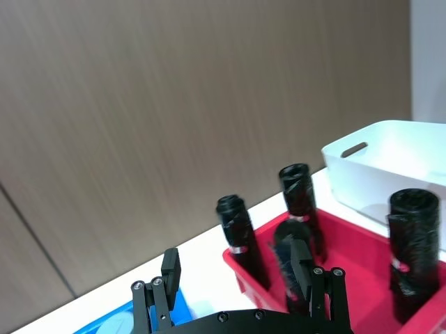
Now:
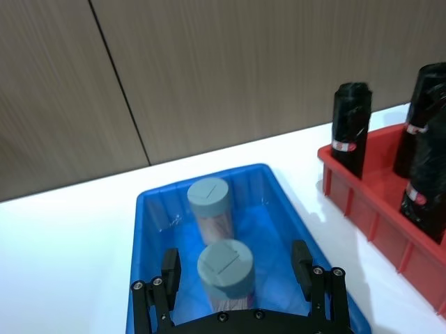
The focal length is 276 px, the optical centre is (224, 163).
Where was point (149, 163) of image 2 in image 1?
[75, 297]
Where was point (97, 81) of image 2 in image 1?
[4, 231]
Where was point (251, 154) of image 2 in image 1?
hidden
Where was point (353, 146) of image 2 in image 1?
[245, 248]
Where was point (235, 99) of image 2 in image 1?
[151, 213]
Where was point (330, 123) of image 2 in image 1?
hidden
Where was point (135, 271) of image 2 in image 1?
out of view
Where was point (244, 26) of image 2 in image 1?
[143, 153]
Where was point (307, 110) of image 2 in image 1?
hidden
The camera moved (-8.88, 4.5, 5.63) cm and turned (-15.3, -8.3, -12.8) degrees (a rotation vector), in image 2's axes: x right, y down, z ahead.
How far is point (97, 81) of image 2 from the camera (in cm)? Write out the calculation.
In image 1: (4, 231)
Lens distortion: small
With the camera's turn undone = (4, 231) rotated by (15.3, 8.3, 12.8) degrees = (63, 113)
Shift in x = 63 − 97 = -34 px
Pixels from centre = 63 − 224 = -161 px
Depth = (focal length × move right − pixels from centre × move ahead) ÷ shift = (276 × (-8.88) − (-161) × 5.63) ÷ (-34) = (-2450.88 − (-906.43)) ÷ (-34) = -1544.45 ÷ (-34) = 45.4 cm
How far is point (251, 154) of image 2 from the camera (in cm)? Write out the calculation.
In image 1: hidden, so can't triangulate
Depth by eye ≈ 52.8 cm
